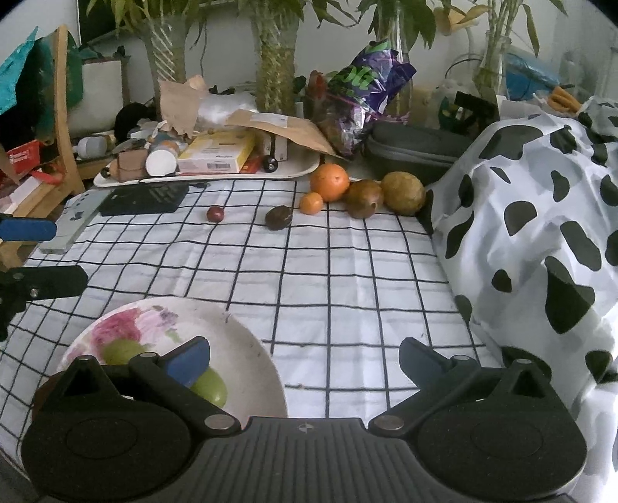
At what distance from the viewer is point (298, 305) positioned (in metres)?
0.266

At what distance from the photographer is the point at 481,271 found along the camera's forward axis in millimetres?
262

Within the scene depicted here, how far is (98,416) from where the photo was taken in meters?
0.046

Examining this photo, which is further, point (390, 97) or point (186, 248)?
point (390, 97)

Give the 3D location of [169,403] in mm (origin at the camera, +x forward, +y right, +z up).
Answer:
(61, -33, -33)

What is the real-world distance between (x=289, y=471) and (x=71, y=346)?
24.6 cm

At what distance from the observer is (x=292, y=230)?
1.127 ft

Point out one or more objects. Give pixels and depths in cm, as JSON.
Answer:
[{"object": "dark fruit", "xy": [278, 218], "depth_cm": 33.2}, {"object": "small red fruit", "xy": [215, 214], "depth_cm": 34.4}, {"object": "yellowish fruit", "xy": [403, 192], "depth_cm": 34.4}, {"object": "spotted cloth", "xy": [540, 217], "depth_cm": 24.6}, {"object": "small orange", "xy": [311, 202], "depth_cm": 35.5}, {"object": "cluttered tray", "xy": [297, 170], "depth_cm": 43.8}]

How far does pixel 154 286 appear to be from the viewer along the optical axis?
0.277 meters

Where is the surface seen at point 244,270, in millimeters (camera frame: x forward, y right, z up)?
(296, -62, 0)

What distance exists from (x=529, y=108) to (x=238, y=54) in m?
0.930

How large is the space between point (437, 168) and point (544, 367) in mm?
291

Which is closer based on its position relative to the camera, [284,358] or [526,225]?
[284,358]

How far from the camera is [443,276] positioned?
0.293m

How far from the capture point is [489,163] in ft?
0.928

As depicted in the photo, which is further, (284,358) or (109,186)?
(109,186)

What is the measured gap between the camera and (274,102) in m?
0.473

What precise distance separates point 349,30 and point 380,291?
94.0cm
